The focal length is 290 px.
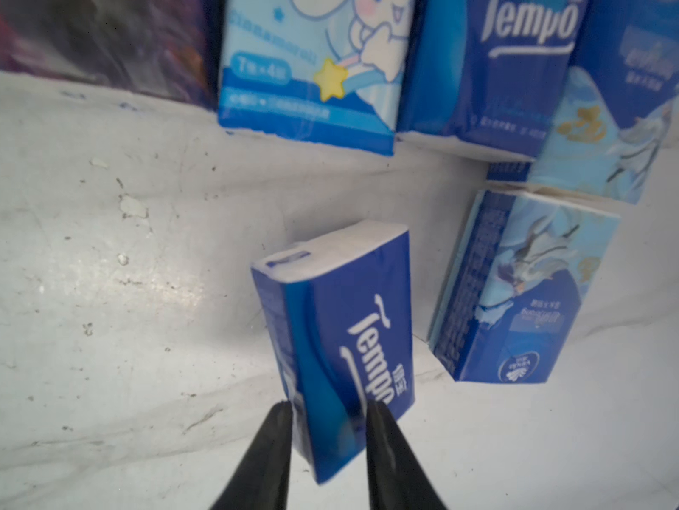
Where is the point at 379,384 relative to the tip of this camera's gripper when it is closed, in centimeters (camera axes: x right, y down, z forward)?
(1.6, -0.9, 0.5)

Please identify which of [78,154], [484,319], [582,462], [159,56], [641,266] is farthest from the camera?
[582,462]

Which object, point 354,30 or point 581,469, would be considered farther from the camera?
point 581,469

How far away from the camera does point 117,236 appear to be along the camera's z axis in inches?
3.86

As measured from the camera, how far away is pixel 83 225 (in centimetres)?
9.5

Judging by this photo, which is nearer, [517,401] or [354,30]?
[354,30]

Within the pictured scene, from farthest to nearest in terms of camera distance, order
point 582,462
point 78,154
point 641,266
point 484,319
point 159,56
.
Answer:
point 582,462, point 641,266, point 484,319, point 78,154, point 159,56

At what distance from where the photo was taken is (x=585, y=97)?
0.310 ft

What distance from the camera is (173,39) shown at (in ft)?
0.205

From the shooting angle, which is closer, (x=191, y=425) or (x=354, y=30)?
(x=354, y=30)

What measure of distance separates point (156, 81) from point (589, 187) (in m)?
0.137

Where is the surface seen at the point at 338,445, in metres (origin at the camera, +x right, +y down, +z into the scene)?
(-0.001, 0.059, 0.094)

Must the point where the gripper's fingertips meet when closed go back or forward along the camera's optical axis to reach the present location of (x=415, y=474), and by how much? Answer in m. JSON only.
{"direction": "back", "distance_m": 0.031}

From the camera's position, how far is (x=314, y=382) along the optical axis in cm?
8.5

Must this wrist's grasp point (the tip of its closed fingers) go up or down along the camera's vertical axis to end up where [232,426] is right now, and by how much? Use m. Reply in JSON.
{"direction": "down", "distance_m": 0.023}

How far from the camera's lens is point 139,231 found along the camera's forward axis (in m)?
0.099

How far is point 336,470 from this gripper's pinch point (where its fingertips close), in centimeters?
1.7

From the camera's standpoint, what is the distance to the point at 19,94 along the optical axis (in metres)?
0.082

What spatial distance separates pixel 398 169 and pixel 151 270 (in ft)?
0.333

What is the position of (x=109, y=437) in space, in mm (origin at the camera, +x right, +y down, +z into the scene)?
(-98, 73, 118)

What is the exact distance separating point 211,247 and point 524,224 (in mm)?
114

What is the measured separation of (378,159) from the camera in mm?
113

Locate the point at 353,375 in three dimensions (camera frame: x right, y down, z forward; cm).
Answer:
(0.4, 3.6, 9.3)

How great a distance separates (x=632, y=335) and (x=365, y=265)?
204 mm

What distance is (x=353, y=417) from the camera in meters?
0.096

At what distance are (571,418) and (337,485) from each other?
0.160 metres
